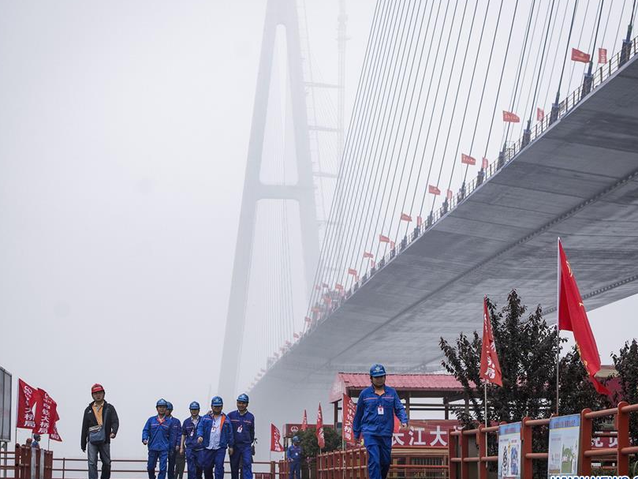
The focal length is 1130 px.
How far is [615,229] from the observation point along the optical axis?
5039 centimetres

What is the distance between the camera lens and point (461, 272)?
61772 millimetres

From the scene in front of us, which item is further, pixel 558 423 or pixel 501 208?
pixel 501 208

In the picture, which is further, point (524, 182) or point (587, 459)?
point (524, 182)

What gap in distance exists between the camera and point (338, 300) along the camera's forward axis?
242 feet

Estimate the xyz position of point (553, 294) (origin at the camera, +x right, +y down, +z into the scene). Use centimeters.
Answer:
(1452, 342, 6973)

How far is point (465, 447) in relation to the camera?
58.4 feet

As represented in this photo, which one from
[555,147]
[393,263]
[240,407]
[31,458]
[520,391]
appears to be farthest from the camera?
[393,263]

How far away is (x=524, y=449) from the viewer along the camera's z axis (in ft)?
46.3

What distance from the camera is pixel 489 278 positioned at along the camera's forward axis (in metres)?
62.7

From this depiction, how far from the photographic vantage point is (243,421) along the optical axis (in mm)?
16531

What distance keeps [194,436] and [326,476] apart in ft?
46.3

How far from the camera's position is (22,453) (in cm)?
2380

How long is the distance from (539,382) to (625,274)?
43254 millimetres

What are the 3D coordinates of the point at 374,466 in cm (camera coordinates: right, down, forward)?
(65, 263, 1304)

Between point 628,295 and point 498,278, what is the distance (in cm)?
1058

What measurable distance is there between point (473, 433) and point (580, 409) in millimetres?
3041

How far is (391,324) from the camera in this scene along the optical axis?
77.0 meters

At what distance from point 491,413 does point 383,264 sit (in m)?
42.4

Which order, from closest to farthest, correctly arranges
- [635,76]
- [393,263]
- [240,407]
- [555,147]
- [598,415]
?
[598,415] < [240,407] < [635,76] < [555,147] < [393,263]

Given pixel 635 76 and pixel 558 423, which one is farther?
pixel 635 76

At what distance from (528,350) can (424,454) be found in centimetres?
647

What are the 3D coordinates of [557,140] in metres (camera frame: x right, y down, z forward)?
(8.35, -3.46, 39.46)
